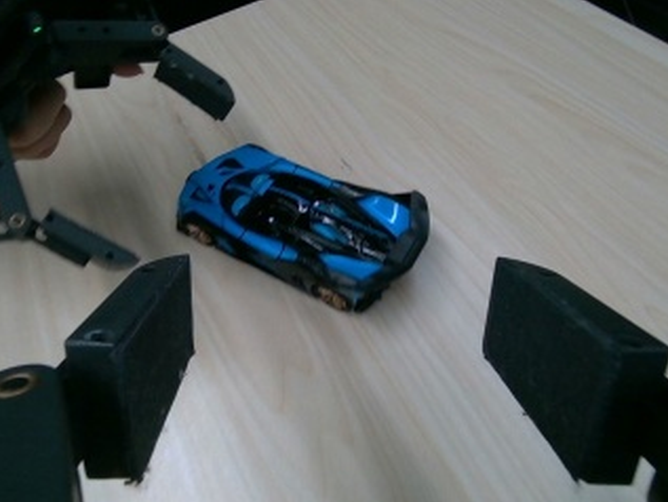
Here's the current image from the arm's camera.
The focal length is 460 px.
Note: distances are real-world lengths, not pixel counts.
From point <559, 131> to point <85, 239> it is 29.5 centimeters.
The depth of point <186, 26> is 42.9 centimeters.
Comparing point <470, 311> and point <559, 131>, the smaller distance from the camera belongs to point <470, 311>.
